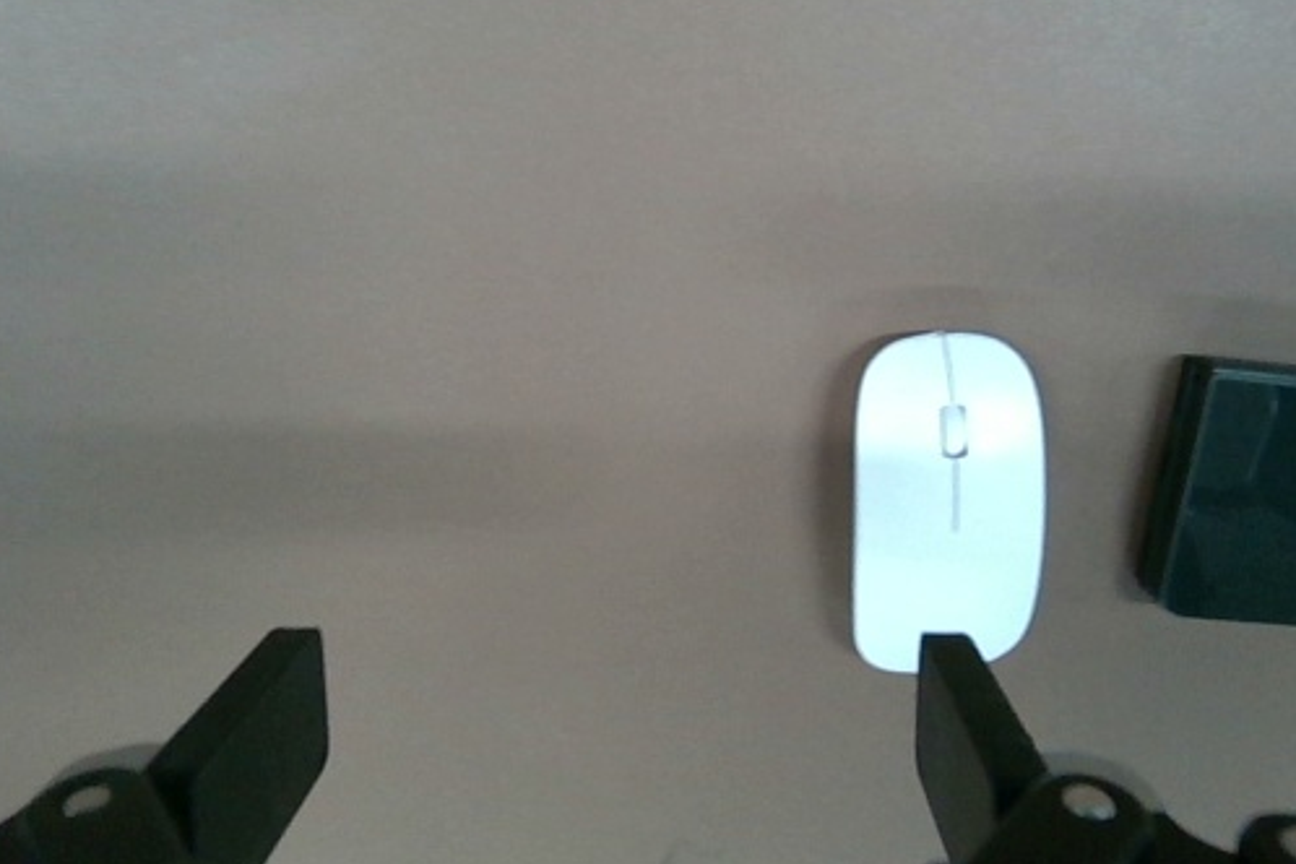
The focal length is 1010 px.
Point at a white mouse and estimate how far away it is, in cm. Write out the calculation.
Position in the image: (951, 451)
Opposite edges: (857, 500), (1042, 500)
Size in pixels = 1042 - 857 = 185 px
True size ≈ 5.6 cm
Depth = focal length · true size / size in pixels = 1010 · 5.6 / 185 = 30.6 cm
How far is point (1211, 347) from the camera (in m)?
0.319
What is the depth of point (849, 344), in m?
0.312
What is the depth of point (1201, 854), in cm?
10.5
